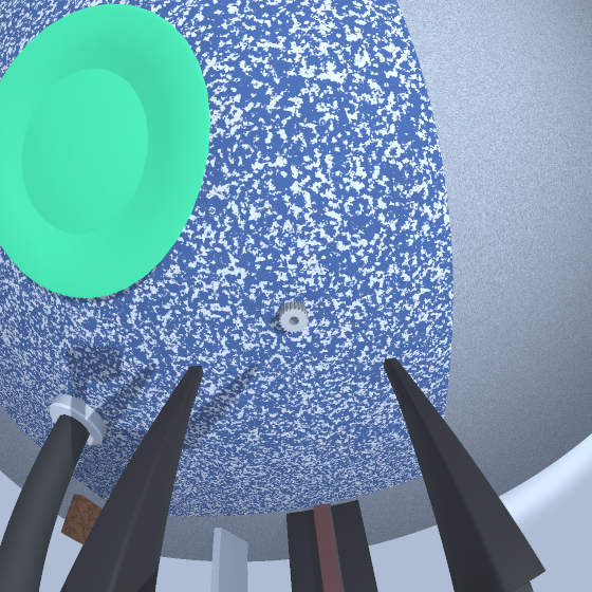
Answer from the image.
1. In terms of distance to the camera, which is greater: the plate located at column 99, row 149 or pixel column 159, row 381? Use a full sentence.
In this photo, of the plate located at column 99, row 149 and pixel column 159, row 381, the more distant one is pixel column 159, row 381.
2. In terms of distance to the camera, which is greater: pixel column 267, row 423 or pixel column 32, row 140? Use a full sentence.
In this photo, of pixel column 267, row 423 and pixel column 32, row 140, the more distant one is pixel column 267, row 423.
3. In terms of distance to the camera, which is greater: pixel column 406, row 177 or pixel column 580, row 193? Use a full sentence.
In this photo, of pixel column 406, row 177 and pixel column 580, row 193, the more distant one is pixel column 580, row 193.
